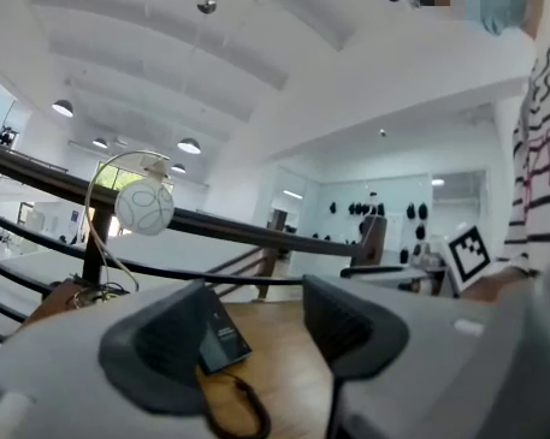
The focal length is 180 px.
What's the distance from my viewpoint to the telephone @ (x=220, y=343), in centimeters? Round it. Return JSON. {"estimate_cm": 35}
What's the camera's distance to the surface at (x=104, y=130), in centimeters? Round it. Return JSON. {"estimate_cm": 413}
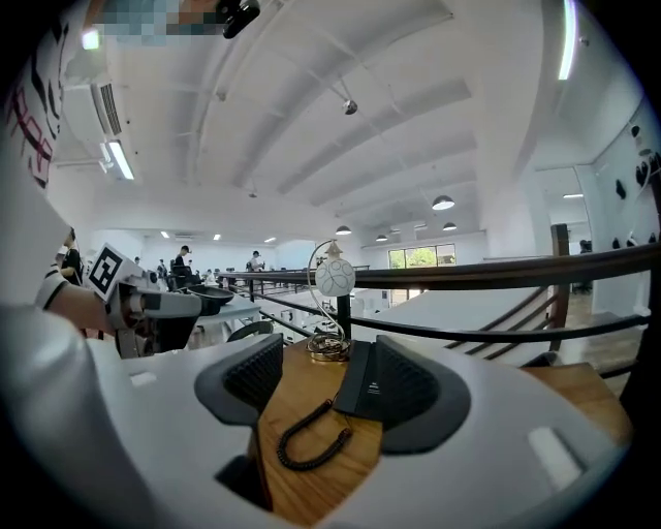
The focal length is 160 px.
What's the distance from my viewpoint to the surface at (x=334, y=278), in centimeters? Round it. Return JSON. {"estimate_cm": 50}
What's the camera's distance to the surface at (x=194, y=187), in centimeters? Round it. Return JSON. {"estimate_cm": 371}
